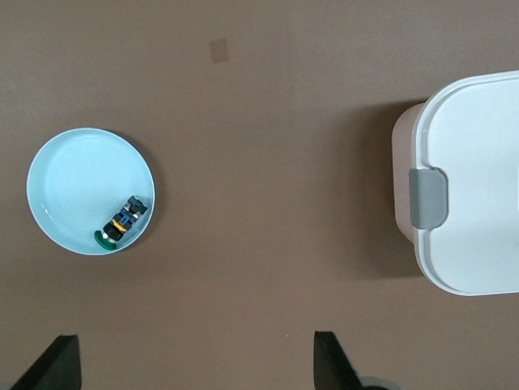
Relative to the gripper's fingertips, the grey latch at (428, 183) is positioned 0.223 metres right, 0.048 metres up and 0.251 metres forward.
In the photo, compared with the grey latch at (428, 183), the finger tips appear lower.
